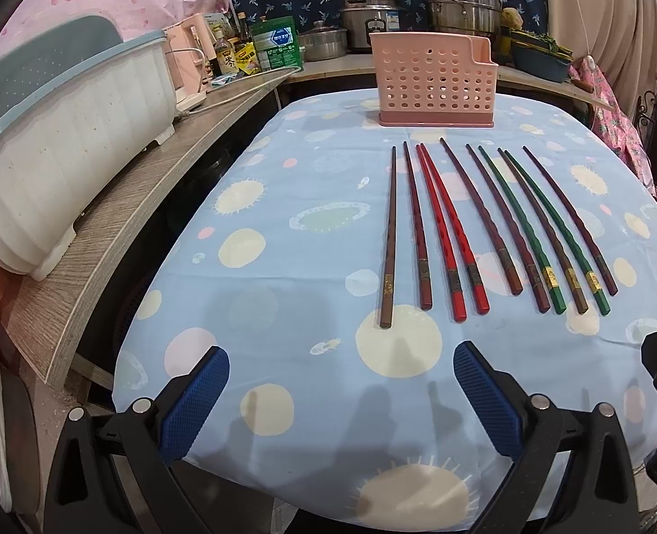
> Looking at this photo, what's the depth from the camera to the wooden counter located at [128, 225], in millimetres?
About 207 mm from the camera.
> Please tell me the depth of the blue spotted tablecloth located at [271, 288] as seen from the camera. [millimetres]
I'd estimate 211 mm.
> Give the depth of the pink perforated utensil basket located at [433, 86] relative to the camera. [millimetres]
Somewhere near 305 mm.
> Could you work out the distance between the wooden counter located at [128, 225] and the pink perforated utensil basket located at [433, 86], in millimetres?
I'd say 409 mm.
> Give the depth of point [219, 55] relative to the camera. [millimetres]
Its depth is about 733 mm.
